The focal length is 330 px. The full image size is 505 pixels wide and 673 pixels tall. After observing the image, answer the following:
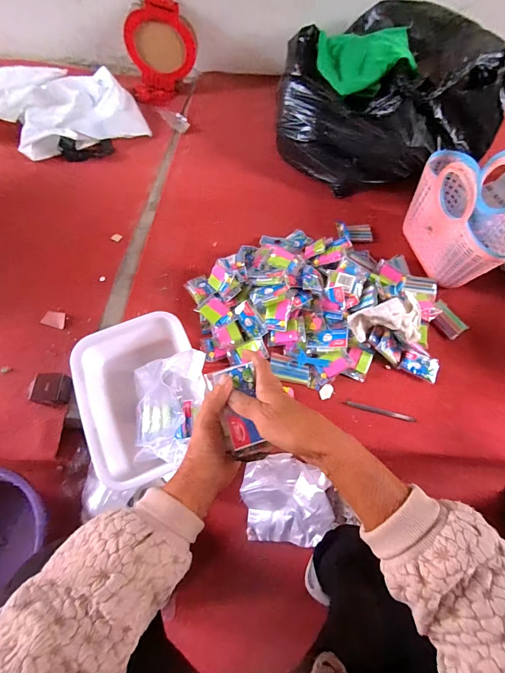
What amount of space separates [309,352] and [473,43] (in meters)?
0.818

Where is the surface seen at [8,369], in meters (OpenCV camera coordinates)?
(-0.500, 0.068, 0.671)

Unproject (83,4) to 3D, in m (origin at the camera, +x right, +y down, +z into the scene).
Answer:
(-0.556, -1.096, 1.073)

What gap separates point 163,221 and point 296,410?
0.700 meters

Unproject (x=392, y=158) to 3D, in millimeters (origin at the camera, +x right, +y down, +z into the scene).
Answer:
(339, -431, 789)

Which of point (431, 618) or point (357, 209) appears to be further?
point (357, 209)

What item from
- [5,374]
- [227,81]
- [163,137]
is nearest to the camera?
[5,374]

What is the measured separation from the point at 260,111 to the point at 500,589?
1.223 m

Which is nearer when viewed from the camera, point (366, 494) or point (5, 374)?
point (366, 494)

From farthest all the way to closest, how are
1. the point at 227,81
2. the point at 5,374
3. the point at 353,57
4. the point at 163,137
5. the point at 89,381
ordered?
the point at 227,81 > the point at 163,137 > the point at 353,57 > the point at 5,374 > the point at 89,381

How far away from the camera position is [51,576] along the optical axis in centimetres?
26.0

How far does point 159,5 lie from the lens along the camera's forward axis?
3.148 ft

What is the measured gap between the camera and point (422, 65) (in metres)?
0.827

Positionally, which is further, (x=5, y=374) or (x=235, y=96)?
(x=235, y=96)

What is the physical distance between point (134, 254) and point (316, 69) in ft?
2.038

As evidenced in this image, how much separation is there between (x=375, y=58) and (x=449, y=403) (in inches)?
30.00

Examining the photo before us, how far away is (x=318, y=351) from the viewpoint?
674mm

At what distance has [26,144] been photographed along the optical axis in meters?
0.922

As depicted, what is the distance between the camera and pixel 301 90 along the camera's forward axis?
31.86 inches

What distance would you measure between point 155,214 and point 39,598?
789 millimetres

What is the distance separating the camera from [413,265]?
0.803 metres

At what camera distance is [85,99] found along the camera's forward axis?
0.995 meters

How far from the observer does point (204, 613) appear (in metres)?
0.665
